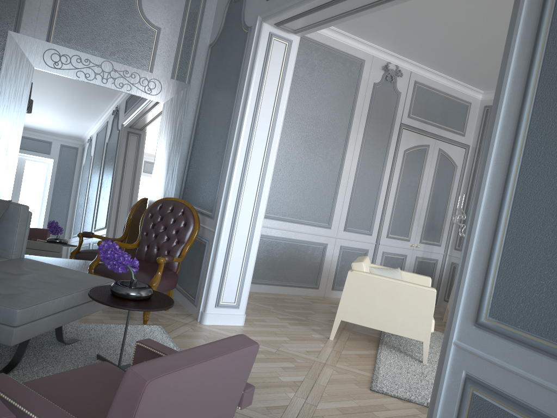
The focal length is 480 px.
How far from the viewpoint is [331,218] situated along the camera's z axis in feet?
17.0

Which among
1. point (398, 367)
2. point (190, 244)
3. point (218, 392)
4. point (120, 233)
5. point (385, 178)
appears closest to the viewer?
point (218, 392)

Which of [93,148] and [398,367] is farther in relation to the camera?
[93,148]

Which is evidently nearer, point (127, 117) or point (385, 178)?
point (127, 117)

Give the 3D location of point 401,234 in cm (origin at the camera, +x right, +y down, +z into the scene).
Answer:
(146, 41, 572)

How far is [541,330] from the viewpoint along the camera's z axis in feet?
4.61

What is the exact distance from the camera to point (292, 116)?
15.7ft

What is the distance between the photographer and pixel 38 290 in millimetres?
2256

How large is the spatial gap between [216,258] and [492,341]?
2.23 meters

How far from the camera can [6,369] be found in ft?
7.07

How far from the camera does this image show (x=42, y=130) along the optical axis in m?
3.60

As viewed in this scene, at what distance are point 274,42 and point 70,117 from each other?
166 centimetres

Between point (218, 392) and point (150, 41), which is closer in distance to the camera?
point (218, 392)

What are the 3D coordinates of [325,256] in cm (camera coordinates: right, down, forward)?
(50, 60, 519)

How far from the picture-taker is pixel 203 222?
372 centimetres

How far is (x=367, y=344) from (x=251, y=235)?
1265 millimetres

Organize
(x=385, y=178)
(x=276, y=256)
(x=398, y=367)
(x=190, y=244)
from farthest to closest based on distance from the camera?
(x=385, y=178) > (x=276, y=256) > (x=190, y=244) > (x=398, y=367)

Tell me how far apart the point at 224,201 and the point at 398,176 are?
9.10 feet

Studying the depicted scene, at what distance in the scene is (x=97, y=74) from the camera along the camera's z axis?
12.4 ft

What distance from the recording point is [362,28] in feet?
15.4

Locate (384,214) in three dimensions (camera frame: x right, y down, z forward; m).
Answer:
(1.21, 0.16, 5.53)

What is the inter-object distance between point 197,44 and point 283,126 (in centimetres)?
113

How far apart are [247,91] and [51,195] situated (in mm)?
1678
